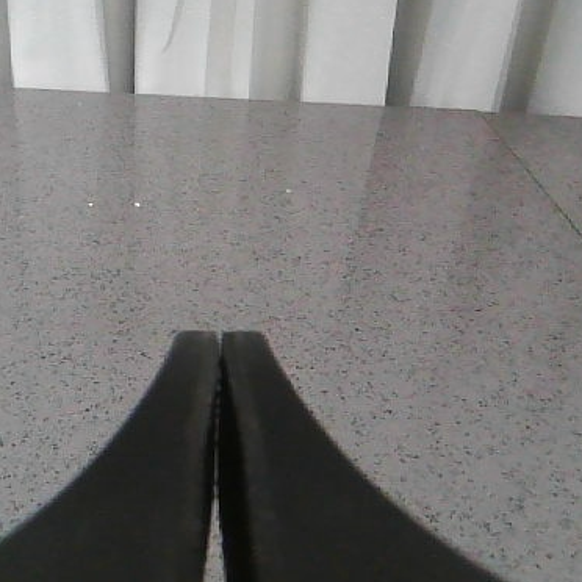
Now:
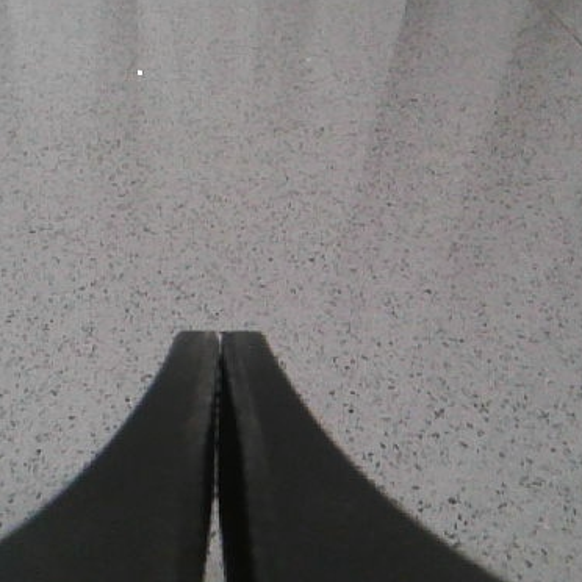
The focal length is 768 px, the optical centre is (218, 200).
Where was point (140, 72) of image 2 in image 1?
[137, 204]
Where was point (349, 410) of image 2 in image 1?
hidden
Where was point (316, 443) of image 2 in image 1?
on the gripper
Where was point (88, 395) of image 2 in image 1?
hidden
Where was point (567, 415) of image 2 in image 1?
[505, 525]
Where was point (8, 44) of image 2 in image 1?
[21, 178]
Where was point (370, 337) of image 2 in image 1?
hidden
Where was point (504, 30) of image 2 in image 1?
[463, 162]
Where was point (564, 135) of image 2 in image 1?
[512, 263]
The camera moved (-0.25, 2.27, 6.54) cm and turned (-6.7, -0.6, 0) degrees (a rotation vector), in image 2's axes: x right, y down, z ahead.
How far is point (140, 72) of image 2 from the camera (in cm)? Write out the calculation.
Match in image 1: (137, 204)
Lens distortion: small
Corrected for the turn = (137, 204) rotated by (6.7, 0.6, 0) degrees = (145, 114)
Parallax in y = 114 - 72 = 42 px
Pixels from centre = 114 - 200 = -86 px
Depth = (focal length × move down - pixels from centre × move ahead) / parallax = (768 × 2.27 - (-86) × 6.54) / 42 = (1743.36 - (-562.44)) / 42 = 2305.8 / 42 = 54.9 cm
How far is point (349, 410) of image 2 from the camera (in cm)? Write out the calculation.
Match in image 1: hidden, so can't triangulate
Depth by eye ≈ 31.4 cm
